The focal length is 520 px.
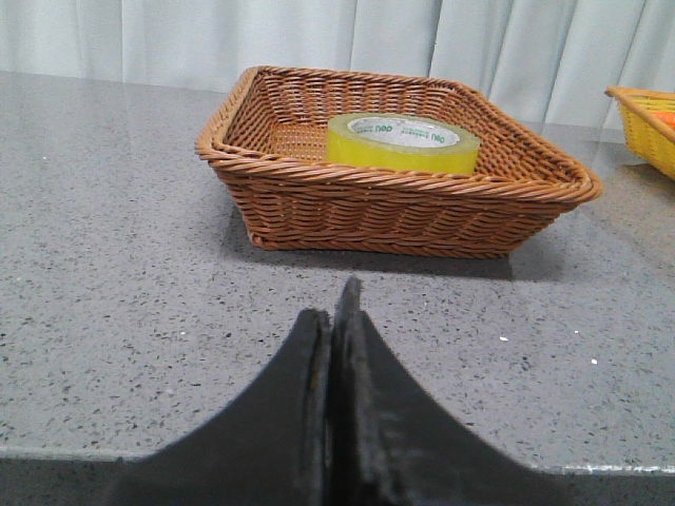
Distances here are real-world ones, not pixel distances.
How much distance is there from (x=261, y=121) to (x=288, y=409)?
1.464ft

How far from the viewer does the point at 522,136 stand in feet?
1.333

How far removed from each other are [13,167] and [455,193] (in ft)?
1.141

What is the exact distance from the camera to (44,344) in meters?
0.230

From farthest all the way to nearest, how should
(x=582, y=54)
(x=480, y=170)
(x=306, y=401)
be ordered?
(x=582, y=54)
(x=480, y=170)
(x=306, y=401)

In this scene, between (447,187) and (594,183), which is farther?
(594,183)

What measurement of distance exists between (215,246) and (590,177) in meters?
0.234

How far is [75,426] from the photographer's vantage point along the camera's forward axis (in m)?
0.191

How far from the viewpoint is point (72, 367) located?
218mm

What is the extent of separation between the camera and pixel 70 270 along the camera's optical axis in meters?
0.286

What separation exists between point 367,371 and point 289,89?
52.3 cm

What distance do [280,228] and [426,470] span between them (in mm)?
260

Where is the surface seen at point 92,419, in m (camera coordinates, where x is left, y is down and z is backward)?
(0.092, 0.071, -0.195)

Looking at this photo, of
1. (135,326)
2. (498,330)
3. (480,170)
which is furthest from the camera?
(480,170)

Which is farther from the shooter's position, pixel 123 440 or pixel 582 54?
pixel 582 54

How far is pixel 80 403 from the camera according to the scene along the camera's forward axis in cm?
20.1

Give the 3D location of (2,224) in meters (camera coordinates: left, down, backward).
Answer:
(0.210, -0.004, -0.326)

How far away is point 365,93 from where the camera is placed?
22.92 inches

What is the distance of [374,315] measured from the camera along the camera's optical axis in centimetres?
27.4

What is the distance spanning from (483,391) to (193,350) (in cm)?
13.1

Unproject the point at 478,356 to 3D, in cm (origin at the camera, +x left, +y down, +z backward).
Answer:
(-6.8, 6.2, -25.2)

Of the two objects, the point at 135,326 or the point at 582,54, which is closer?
the point at 135,326

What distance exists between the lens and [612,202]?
0.482 meters
